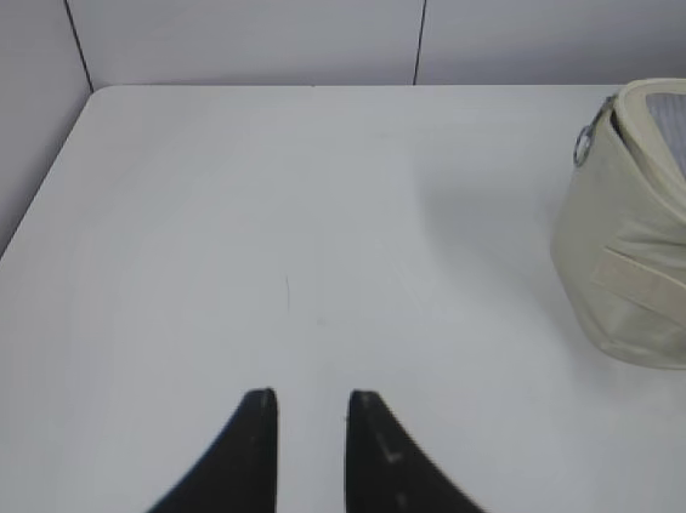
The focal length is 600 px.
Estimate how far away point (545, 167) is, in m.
0.566
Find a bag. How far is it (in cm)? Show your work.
Pixel: (624, 243)
Endpoints: (618, 90), (618, 359)
Size in pixels = 359 - 90 = 269 px
Real size ≈ 18.2 cm
Distance from the camera = focal length × real size / size in pixels = 600 × 18.2 / 269 = 40.6 cm
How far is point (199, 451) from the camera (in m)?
0.373
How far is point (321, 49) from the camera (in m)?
0.677
